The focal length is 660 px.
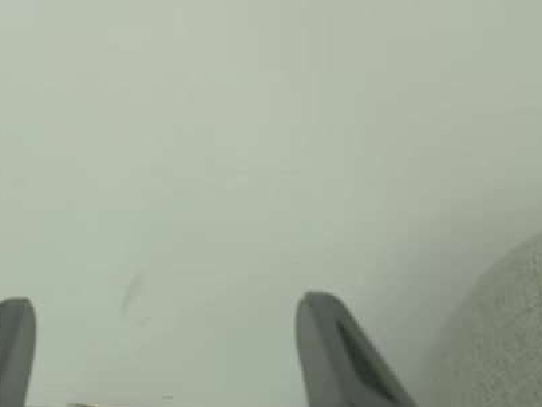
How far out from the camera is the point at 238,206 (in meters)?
0.445

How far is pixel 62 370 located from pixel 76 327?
2.19 inches

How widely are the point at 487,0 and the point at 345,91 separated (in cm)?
8.0

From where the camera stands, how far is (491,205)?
0.437 metres

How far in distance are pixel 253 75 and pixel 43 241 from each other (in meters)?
0.193

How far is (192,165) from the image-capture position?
1.409 ft

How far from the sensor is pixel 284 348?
19.97 inches

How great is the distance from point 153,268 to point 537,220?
245 millimetres

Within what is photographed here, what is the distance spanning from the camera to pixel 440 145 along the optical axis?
1.372ft

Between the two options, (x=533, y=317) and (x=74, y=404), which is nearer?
(x=533, y=317)

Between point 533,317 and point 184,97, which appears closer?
point 533,317

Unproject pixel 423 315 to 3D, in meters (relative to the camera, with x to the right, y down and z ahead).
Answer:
(0.104, 0.078, 0.483)

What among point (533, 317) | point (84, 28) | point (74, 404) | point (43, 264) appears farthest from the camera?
point (74, 404)

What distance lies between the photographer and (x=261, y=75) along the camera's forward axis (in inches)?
15.70

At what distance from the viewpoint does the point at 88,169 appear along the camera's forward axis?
0.433 meters

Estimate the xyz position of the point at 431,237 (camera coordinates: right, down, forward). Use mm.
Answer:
(100, 23, 451)

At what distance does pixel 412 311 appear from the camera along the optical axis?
0.482m

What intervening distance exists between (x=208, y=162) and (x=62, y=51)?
11.2 cm

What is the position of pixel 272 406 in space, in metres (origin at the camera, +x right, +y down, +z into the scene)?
(0.003, 0.165, 0.538)

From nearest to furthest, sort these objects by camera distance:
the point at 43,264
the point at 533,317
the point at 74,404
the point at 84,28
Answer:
the point at 533,317, the point at 84,28, the point at 43,264, the point at 74,404

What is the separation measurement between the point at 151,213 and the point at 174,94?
0.086m

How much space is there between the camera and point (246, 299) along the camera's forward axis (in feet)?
1.584
